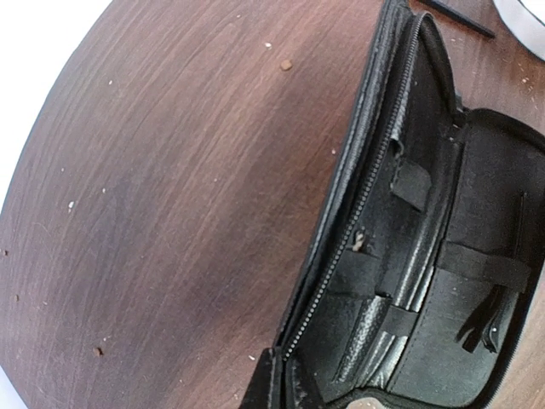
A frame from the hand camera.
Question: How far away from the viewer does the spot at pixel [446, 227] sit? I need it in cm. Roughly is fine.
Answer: Maybe 17 cm.

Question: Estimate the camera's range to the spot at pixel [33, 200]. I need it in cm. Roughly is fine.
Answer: I'd estimate 27 cm.

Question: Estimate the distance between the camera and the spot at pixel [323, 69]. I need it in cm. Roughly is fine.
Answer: About 20 cm.

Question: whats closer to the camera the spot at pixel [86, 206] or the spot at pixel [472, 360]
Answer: The spot at pixel [472, 360] is closer.

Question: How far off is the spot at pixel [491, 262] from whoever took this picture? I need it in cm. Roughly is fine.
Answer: I'd say 16 cm.

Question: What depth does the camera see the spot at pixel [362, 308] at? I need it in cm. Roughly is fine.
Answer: Approximately 14 cm.

